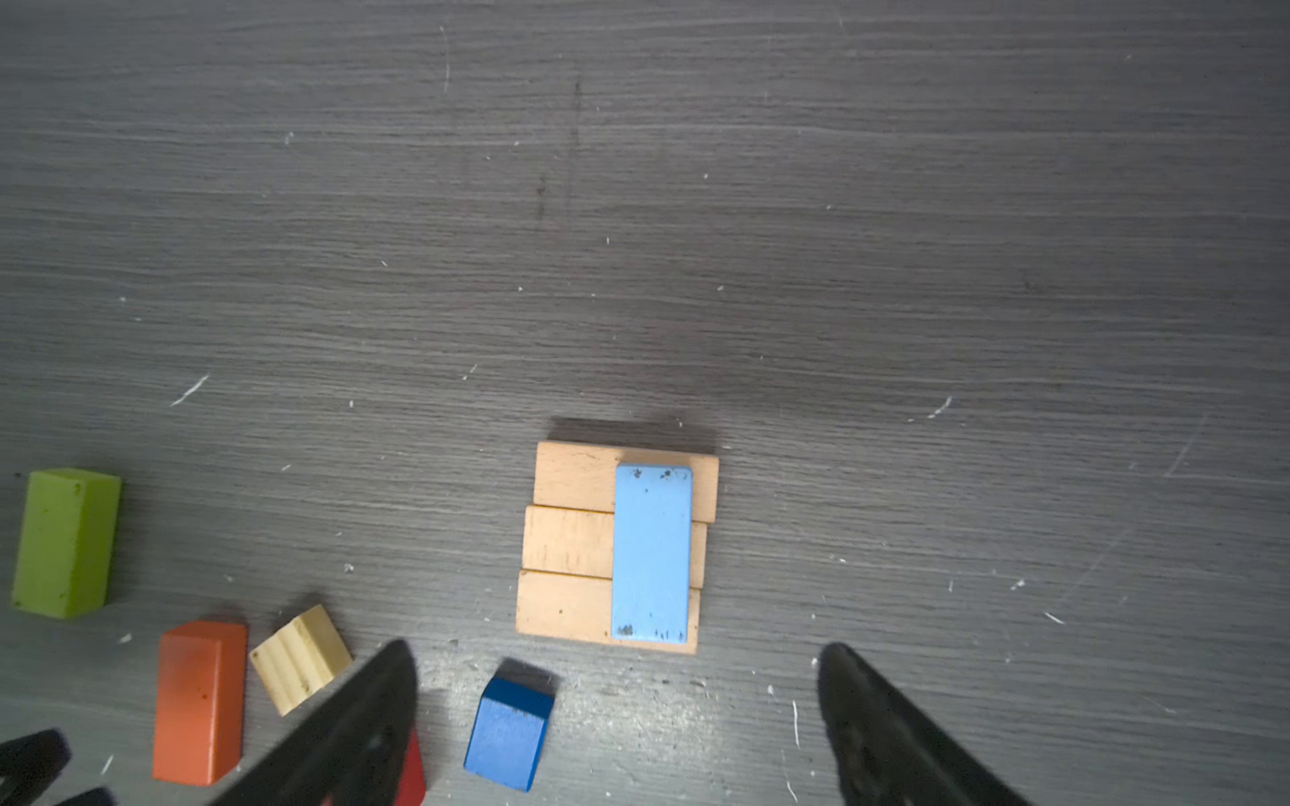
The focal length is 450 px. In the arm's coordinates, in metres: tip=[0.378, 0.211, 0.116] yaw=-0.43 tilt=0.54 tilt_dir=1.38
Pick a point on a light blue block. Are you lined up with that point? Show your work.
Light blue block: pixel (653, 552)
Spot straight below the gripper: (648, 561)
Error right in the picture ≈ 0.002 m
Error up in the picture ≈ 0.003 m
Picture right, in the arm's axes = (cos(yaw), sin(yaw)) = (cos(-0.43), sin(-0.43)) = (0.909, -0.417)
Picture up, in the arm's axes = (-sin(yaw), cos(yaw)) = (0.417, 0.909)
Move = error right × picture right + error up × picture up = 0.002 × (0.909, -0.417) + 0.003 × (0.417, 0.909) = (0.003, 0.002) m
Target = tip + move = (0.378, 0.211) + (0.003, 0.002) = (0.381, 0.213) m
Distance to move = √(0.003² + 0.002²) = 0.004 m
Lined up (within 0.02 m)? 0.004 < 0.02, so yes
